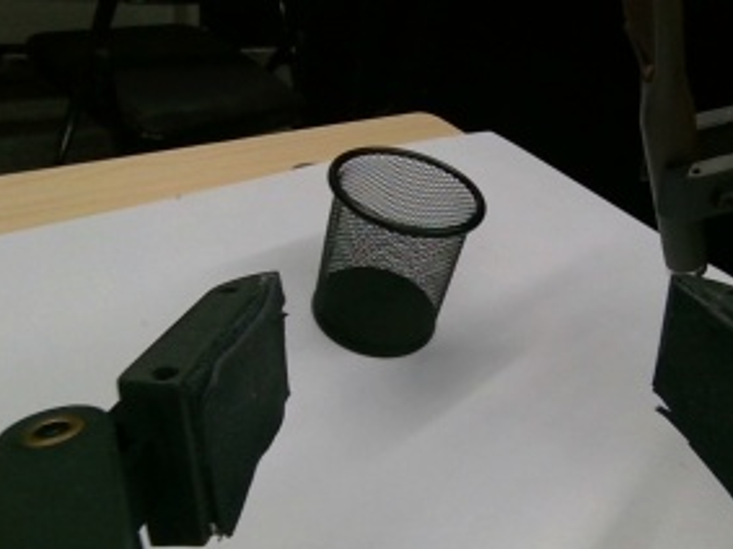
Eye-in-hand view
Question: Edge to edge, how wide is the cup?
(a) 7.4 cm
(b) 13.4 cm
Answer: a

Question: Quick question, how long is the cup?
(a) 6.9 cm
(b) 12.7 cm
Answer: b

Question: Depth estimate for the cup, please.
(a) 36.4 cm
(b) 17.2 cm
(c) 53.0 cm
(d) 25.0 cm
Answer: a

